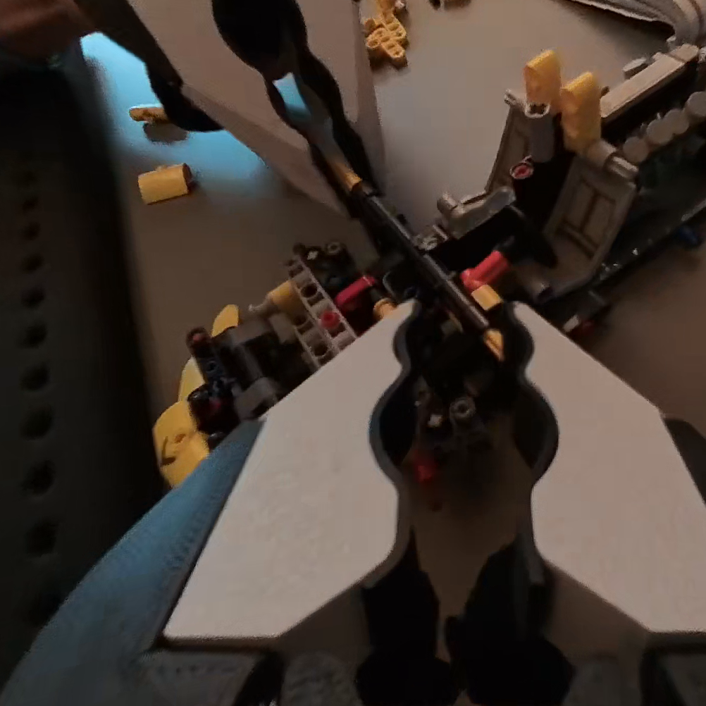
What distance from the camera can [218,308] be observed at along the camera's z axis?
9.82 inches

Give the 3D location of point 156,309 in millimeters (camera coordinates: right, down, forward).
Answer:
(-78, -18, 263)

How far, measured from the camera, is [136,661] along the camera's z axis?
6.6 centimetres

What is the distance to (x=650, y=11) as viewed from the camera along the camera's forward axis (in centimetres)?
22.2

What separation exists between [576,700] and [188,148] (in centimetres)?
32.1

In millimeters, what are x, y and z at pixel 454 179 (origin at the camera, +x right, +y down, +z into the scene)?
(45, -72, 235)

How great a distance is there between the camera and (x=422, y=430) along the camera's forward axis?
15.6 centimetres

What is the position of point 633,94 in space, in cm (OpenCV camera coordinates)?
(8.6, -7.9, 16.0)

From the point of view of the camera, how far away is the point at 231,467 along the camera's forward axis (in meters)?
0.091

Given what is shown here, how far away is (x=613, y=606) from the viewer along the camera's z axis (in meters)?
0.060

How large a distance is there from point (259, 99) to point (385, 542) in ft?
0.538

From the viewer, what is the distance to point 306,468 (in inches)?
3.48

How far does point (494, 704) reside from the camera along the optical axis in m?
0.135

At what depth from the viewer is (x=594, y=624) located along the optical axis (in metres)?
0.061

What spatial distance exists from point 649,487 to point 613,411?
1.8 centimetres
